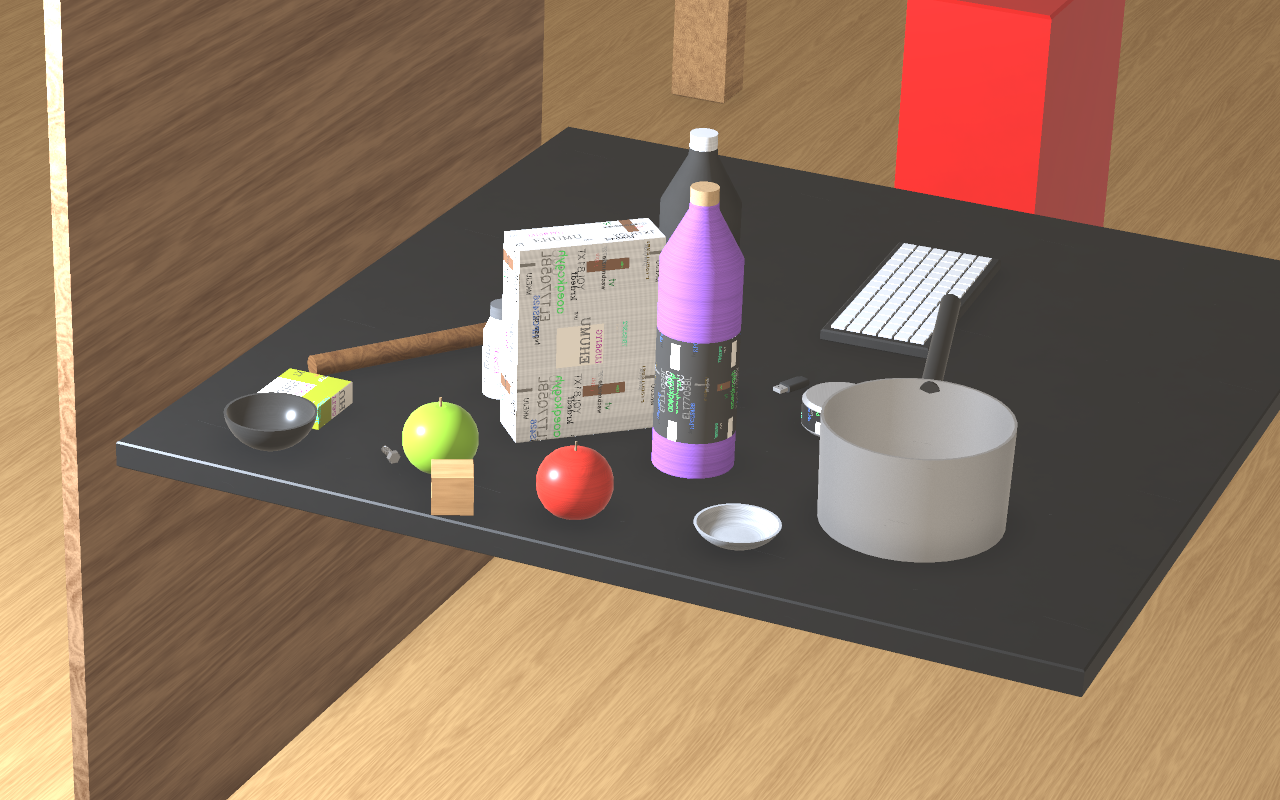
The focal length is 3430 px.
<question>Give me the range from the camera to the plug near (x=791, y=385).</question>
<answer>381 centimeters.</answer>
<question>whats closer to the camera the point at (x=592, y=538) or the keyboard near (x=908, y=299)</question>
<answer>The point at (x=592, y=538).</answer>
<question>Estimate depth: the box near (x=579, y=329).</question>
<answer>364 centimeters.</answer>
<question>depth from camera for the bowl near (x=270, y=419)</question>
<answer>368 centimeters.</answer>
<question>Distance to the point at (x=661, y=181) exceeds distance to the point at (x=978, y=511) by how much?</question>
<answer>96 centimeters.</answer>
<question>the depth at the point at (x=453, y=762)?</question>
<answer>424 centimeters.</answer>
